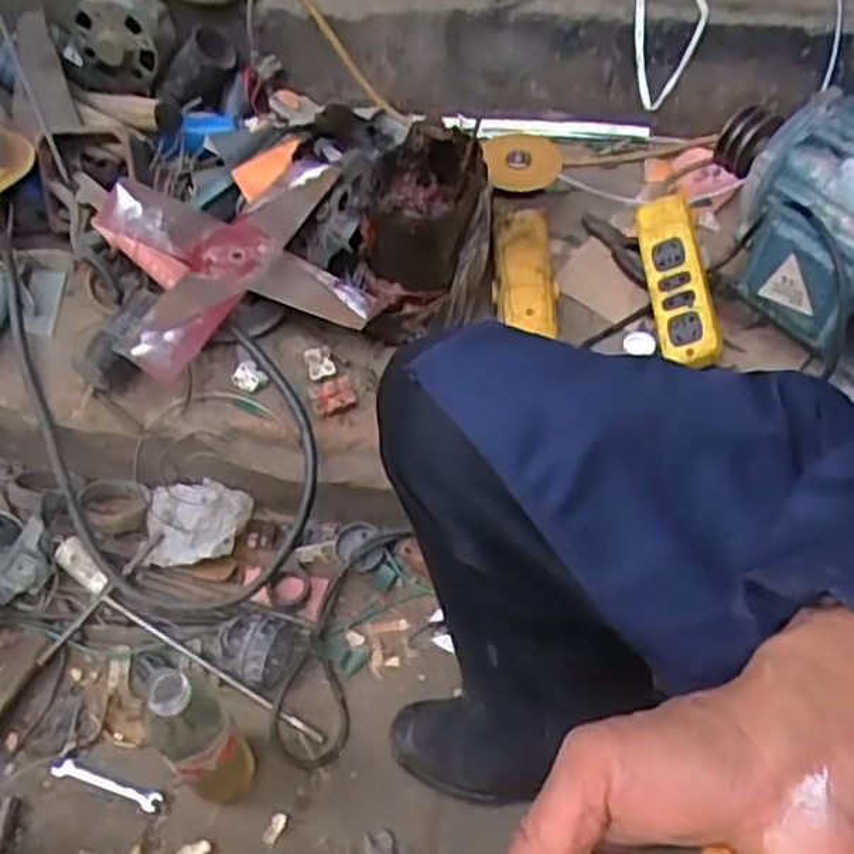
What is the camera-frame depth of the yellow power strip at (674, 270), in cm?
88.6
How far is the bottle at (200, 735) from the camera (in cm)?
73.9
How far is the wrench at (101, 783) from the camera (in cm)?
83.1
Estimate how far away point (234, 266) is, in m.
0.889
